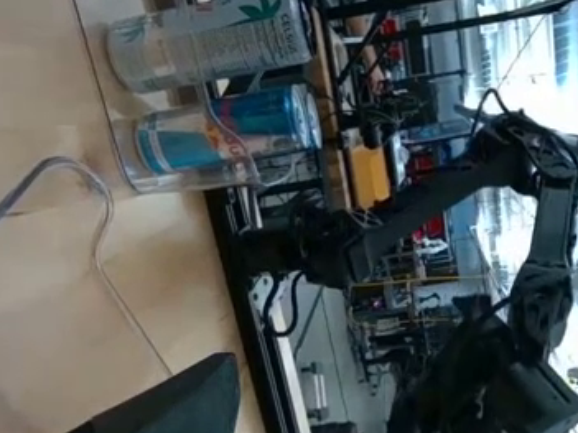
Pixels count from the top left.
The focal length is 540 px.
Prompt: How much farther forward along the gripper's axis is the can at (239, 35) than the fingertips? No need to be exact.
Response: The axial distance from the jaws to the can at (239, 35) is 30 cm.

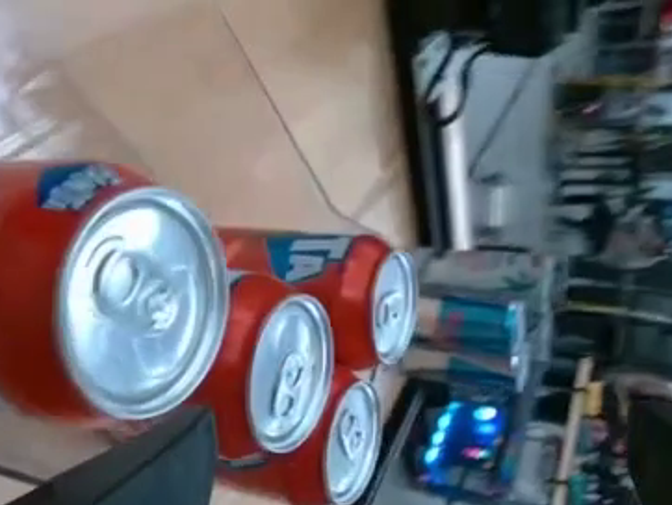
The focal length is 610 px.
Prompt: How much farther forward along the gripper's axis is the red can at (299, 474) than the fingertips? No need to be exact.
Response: The axial distance from the jaws to the red can at (299, 474) is 12 cm.

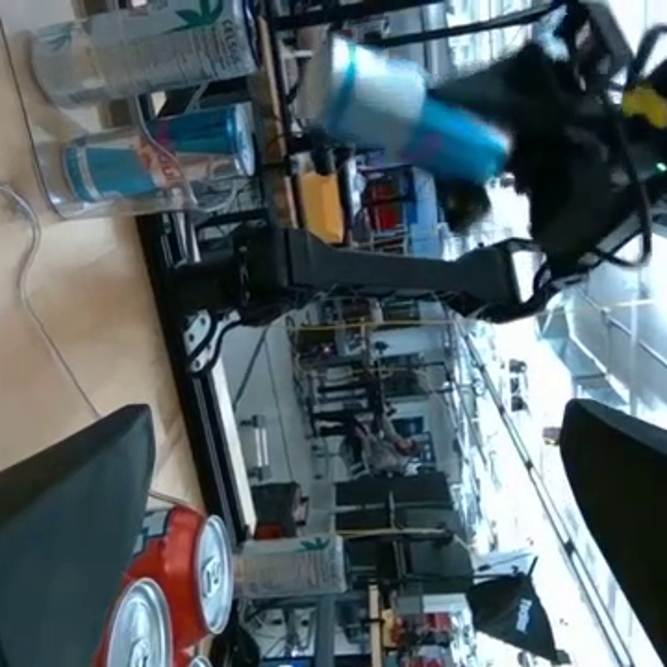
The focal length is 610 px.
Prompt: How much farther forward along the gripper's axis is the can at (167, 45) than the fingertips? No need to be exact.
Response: The axial distance from the jaws to the can at (167, 45) is 30 cm.

